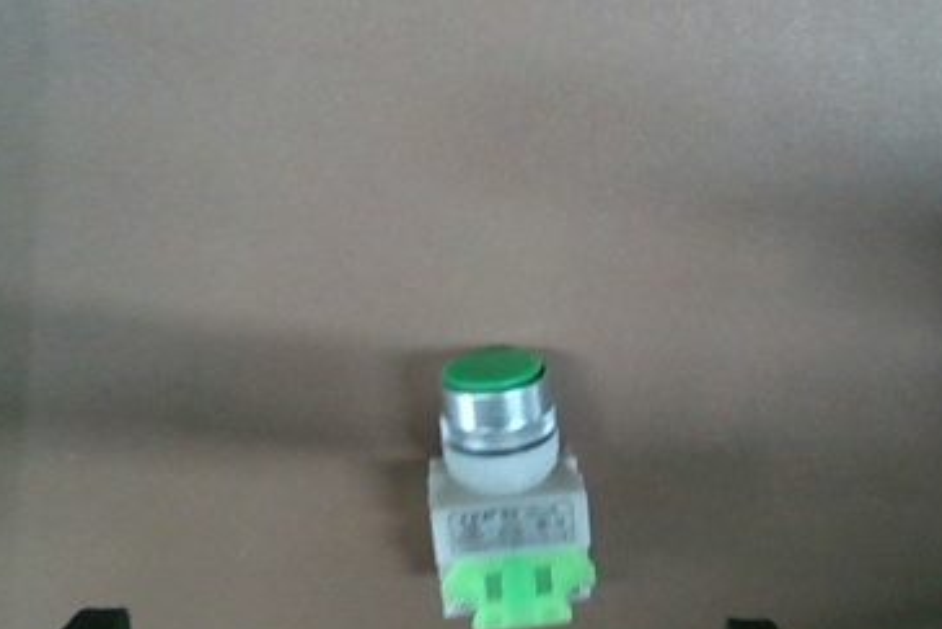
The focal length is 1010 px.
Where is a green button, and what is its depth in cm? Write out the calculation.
Location: (487, 371)
Opposite edges: (443, 370), (544, 370)
Size in pixels = 544 - 443 = 101 px
True size ≈ 2.4 cm
Distance = focal length · true size / size in pixels = 1010 · 2.4 / 101 = 24.0 cm
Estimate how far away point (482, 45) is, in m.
0.228
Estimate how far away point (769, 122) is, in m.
0.237
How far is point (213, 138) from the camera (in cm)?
23.0
